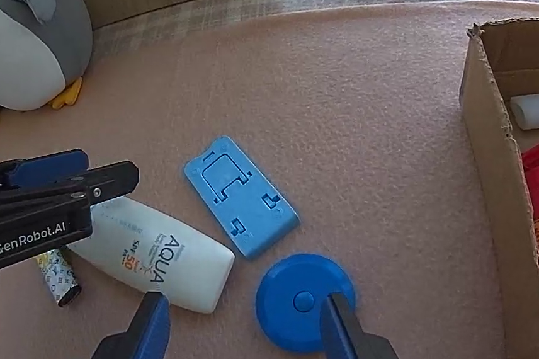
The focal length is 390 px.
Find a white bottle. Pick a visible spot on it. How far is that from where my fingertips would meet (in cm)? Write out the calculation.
Where the fingertips would meet: pixel (246, 309), depth ≈ 12.9 cm
White bottle: pixel (141, 247), depth ≈ 20.9 cm
Ahead = object depth - fingertip depth = 20.9 - 12.9 = 8.0 cm
Right of the fingertips ≈ -5.7 cm
Down from the fingertips ≈ -1.2 cm
Distance = √(ahead² + right² + down²) = √(8.0² + (-5.7)² + (-1.2)²) = 9.9 cm
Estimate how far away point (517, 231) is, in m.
0.128
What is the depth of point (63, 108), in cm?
32.5
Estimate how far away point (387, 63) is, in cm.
23.1
